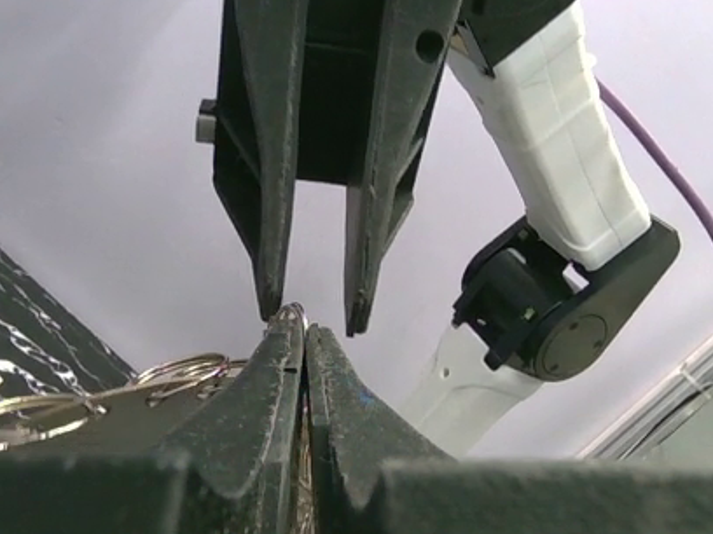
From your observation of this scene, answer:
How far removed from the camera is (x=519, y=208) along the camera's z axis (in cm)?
80.8

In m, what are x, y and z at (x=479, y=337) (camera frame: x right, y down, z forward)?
(0.085, 0.049, 0.484)

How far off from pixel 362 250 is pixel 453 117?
0.633 m

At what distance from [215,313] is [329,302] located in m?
0.137

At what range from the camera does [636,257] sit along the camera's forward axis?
1.439ft

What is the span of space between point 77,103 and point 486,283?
0.538 m

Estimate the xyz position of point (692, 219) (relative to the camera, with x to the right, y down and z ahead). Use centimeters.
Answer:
(39.0, -5.6, 81.5)

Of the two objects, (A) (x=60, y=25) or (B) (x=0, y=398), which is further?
(A) (x=60, y=25)

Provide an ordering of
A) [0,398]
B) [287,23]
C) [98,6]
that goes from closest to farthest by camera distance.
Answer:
[287,23] → [0,398] → [98,6]

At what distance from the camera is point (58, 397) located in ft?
1.959

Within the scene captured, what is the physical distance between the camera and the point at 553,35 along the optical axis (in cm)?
32.7

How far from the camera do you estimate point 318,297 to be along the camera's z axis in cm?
82.0

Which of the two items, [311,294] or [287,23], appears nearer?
[287,23]

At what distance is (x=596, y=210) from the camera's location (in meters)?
0.422

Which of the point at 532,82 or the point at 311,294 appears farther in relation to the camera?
the point at 311,294

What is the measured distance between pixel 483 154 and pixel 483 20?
501 mm

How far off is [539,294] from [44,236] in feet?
1.962

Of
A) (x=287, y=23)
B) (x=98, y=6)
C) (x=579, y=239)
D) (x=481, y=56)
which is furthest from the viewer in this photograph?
(x=98, y=6)

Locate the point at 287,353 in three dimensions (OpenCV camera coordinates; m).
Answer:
(-0.012, 0.015, 0.119)

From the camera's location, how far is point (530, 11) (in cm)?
31.1

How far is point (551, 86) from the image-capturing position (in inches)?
13.71

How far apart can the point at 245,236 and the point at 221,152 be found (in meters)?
0.040

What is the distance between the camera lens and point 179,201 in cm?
79.2
